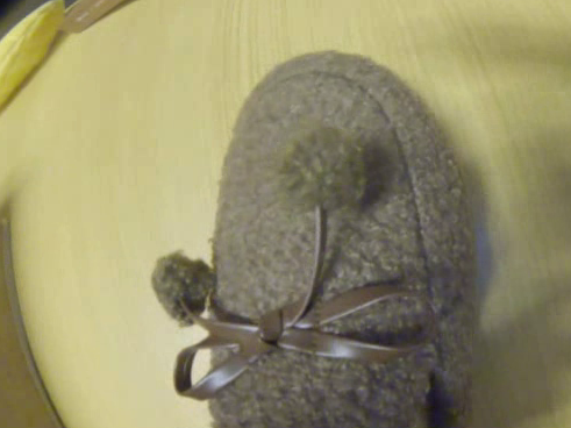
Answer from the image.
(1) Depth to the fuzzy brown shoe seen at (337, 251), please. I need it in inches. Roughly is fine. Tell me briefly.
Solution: Looks like 4 inches.
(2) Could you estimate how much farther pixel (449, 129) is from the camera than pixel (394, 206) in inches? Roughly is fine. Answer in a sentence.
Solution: Pixel (449, 129) is farther by 2 inches.
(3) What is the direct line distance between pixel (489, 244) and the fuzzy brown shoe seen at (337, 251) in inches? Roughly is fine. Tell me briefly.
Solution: About 3 inches apart.
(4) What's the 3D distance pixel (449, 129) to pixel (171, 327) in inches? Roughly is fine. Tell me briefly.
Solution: 7 inches or so.
